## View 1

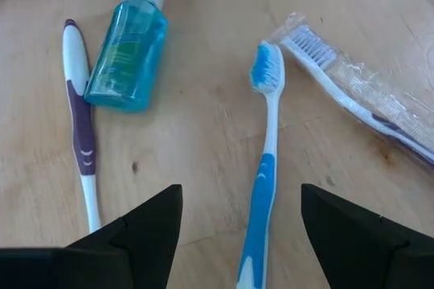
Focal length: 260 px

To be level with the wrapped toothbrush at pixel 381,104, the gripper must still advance 3.4 cm.
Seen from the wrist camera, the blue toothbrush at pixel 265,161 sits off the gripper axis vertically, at 0.4 cm up.
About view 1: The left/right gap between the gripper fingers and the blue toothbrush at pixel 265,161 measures 1.5 cm to the right.
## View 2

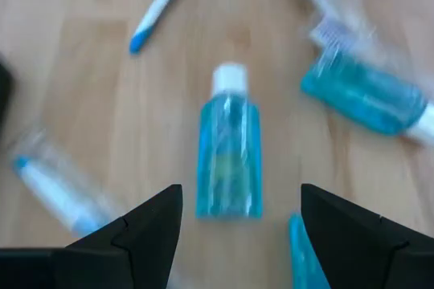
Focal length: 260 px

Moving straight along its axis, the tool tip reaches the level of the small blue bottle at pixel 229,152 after 3.2 cm.
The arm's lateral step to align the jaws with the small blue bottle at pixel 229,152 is 0.3 cm to the left.
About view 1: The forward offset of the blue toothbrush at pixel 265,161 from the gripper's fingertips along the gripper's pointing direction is 2.5 cm.
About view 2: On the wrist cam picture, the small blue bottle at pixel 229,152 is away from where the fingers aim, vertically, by 0.5 cm up.
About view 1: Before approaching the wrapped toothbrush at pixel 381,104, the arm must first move 7.4 cm to the right and 3.1 cm up.
